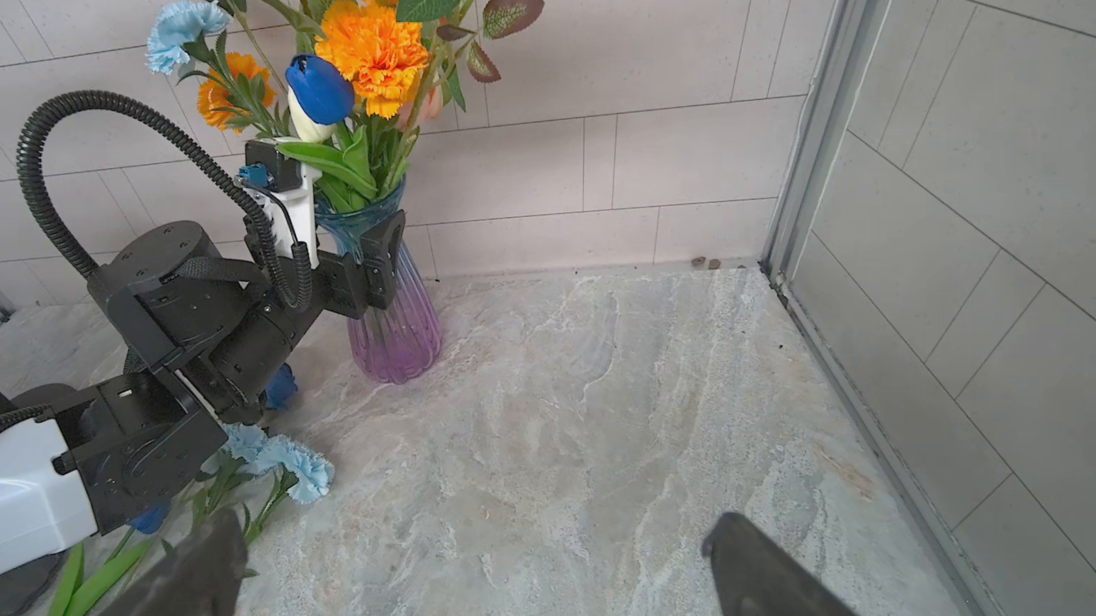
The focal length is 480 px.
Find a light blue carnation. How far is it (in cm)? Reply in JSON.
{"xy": [185, 20], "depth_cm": 32.7}
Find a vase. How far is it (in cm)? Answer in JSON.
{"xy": [393, 336], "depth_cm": 50.2}
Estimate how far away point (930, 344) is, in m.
0.41
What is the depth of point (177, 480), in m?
0.28
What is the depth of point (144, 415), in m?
0.28
